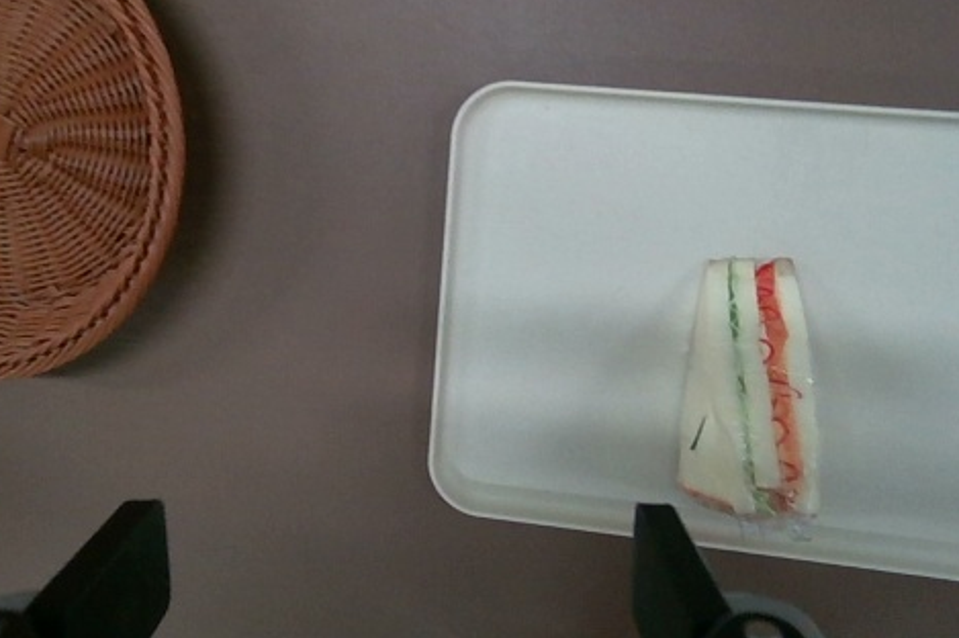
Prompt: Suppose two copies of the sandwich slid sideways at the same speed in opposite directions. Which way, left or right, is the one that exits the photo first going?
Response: right

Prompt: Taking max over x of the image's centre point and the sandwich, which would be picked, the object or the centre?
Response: the object

